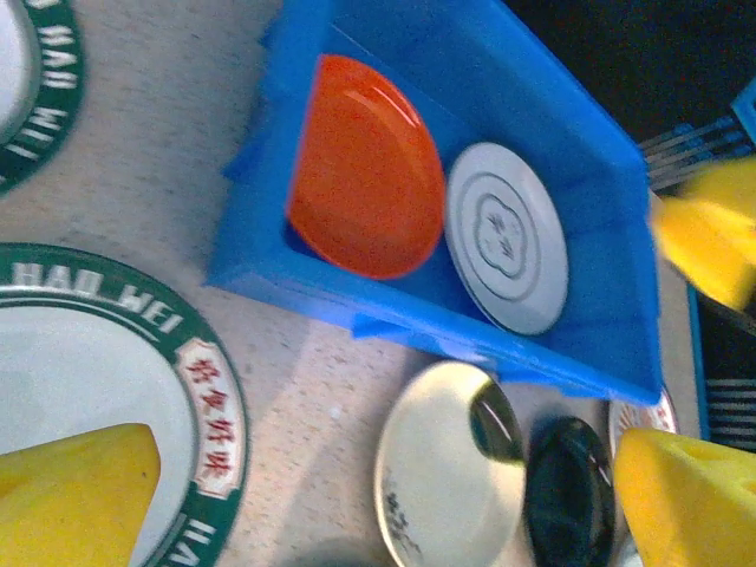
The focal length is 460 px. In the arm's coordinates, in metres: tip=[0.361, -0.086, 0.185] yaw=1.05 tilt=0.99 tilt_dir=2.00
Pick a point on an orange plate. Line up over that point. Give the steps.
Orange plate: pixel (366, 209)
Where the gripper would land: (148, 426)
Error right in the picture ≈ 0.116 m
Error up in the picture ≈ 0.141 m
Picture right, in the arm's axes = (cos(yaw), sin(yaw)) = (cos(1.05), sin(1.05)) = (0.498, 0.867)
Picture up, in the arm's axes = (-sin(yaw), cos(yaw)) = (-0.867, 0.498)
Move = error right × picture right + error up × picture up = 0.116 × (0.498, 0.867) + 0.141 × (-0.867, 0.498) = (-0.064, 0.171) m
Target = tip + move = (0.361, -0.086) + (-0.064, 0.171) = (0.297, 0.085) m
Length of the move = √((-0.064)² + 0.171²) = 0.183 m
Lined up to begin with (within 0.02 m)? 0.183 ≥ 0.02, so no
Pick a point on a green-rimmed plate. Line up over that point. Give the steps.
Green-rimmed plate: pixel (40, 40)
Where the gripper would land: (148, 426)
Error right in the picture ≈ -0.074 m
Error up in the picture ≈ 0.171 m
Picture right, in the arm's axes = (cos(yaw), sin(yaw)) = (cos(1.05), sin(1.05)) = (0.498, 0.867)
Picture up, in the arm's axes = (-sin(yaw), cos(yaw)) = (-0.867, 0.498)
Move = error right × picture right + error up × picture up = -0.074 × (0.498, 0.867) + 0.171 × (-0.867, 0.498) = (-0.185, 0.021) m
Target = tip + move = (0.361, -0.086) + (-0.185, 0.021) = (0.176, -0.065) m
Length of the move = √((-0.185)² + 0.021²) = 0.186 m
Lined up to begin with (within 0.02 m)? 0.186 ≥ 0.02, so no
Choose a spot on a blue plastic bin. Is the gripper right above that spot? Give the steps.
Blue plastic bin: pixel (481, 82)
Where the gripper would land: (148, 426)
Error right in the picture ≈ 0.198 m
Error up in the picture ≈ 0.264 m
Picture right, in the arm's axes = (cos(yaw), sin(yaw)) = (cos(1.05), sin(1.05)) = (0.498, 0.867)
Picture up, in the arm's axes = (-sin(yaw), cos(yaw)) = (-0.867, 0.498)
Move = error right × picture right + error up × picture up = 0.198 × (0.498, 0.867) + 0.264 × (-0.867, 0.498) = (-0.130, 0.303) m
Target = tip + move = (0.361, -0.086) + (-0.130, 0.303) = (0.231, 0.217) m
Length of the move = √((-0.130)² + 0.303²) = 0.330 m
Lined up (within 0.02 m)? 0.330 ≥ 0.02, so no
